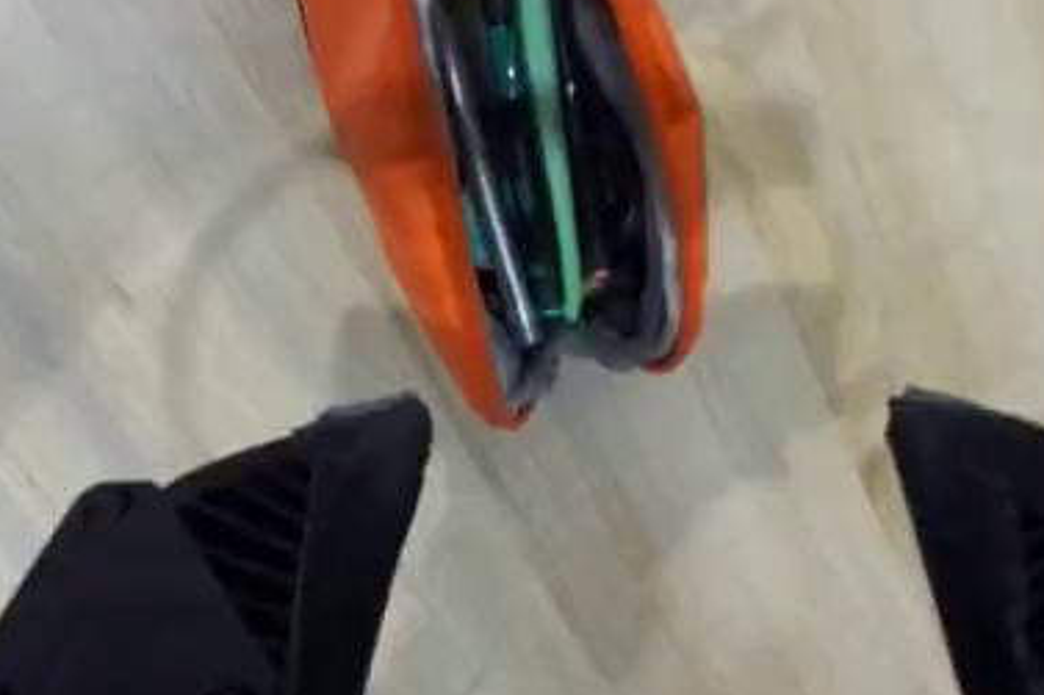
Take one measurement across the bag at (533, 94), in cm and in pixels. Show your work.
True size ≈ 10.4 cm
Edge pixels: (349, 164), (673, 42)
Apparent size = √((673 − 349)² + (164 − 42)²) = 346 px
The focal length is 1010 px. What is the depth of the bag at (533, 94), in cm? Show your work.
Depth = focal length × true size ÷ apparent size = 1010 × 10.4 ÷ 346 = 30.4 cm
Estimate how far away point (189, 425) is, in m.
0.365
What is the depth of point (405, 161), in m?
0.282
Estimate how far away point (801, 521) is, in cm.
42.9
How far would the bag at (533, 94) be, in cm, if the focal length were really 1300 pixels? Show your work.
Depth = focal length × true size ÷ apparent size = 1300 × 10.4 ÷ 346 = 39.1 cm
